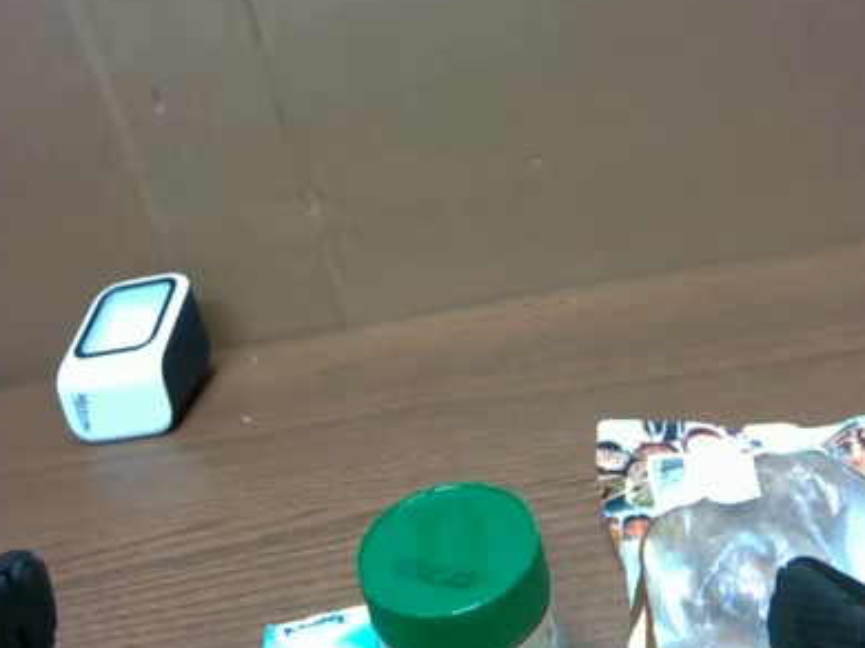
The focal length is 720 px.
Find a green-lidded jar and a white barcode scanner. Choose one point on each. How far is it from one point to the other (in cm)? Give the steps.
Green-lidded jar: pixel (451, 564), depth: about 24.0 cm
White barcode scanner: pixel (136, 362), depth: about 53.2 cm
Difference across the image: about 23.0 cm
Depth difference = 53.2 - 24.0 = 29.2 cm
Straight-line distance = sqrt(difference across the image^2 + depth difference^2) = sqrt(23.0^2 + 29.2^2) = 37.2 cm
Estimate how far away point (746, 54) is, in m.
0.523
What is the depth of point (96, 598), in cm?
39.4
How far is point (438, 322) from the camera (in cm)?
61.5
